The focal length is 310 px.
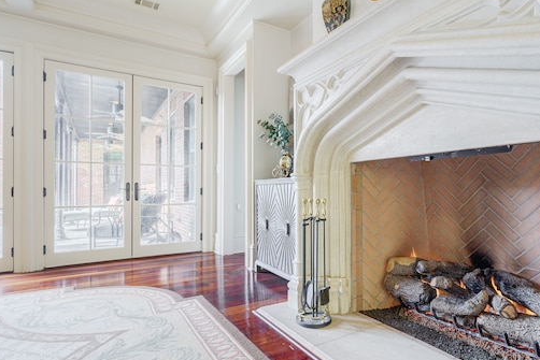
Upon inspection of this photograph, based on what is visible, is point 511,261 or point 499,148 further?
point 511,261

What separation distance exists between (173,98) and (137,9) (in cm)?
107

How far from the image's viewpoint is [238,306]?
235 cm

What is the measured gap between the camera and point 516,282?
155 cm

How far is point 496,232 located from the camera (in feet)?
5.67

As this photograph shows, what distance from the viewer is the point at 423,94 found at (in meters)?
1.50

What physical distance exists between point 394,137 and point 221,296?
1.83 m

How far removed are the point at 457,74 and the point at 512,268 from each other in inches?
45.7

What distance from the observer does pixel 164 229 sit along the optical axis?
4.27m

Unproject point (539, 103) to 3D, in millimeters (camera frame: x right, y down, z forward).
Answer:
(980, -277, 1060)

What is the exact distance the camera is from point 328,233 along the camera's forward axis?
2111 millimetres

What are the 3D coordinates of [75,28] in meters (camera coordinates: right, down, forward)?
(-2.18, -1.72, 3.82)

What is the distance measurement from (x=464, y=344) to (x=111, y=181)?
3.93m

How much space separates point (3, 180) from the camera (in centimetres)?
354

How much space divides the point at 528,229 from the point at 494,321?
53 cm

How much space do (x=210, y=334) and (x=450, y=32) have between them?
6.46 ft

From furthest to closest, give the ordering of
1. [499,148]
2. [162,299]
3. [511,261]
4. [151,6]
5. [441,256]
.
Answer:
[151,6] > [162,299] > [441,256] > [511,261] > [499,148]

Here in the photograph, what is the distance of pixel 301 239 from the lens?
7.32ft

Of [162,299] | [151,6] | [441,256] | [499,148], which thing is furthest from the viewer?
[151,6]

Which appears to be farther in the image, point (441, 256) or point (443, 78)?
point (441, 256)

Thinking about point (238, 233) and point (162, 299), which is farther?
point (238, 233)

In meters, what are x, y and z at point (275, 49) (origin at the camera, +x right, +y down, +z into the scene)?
(0.08, -1.48, 3.62)

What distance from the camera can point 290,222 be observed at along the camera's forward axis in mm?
2832
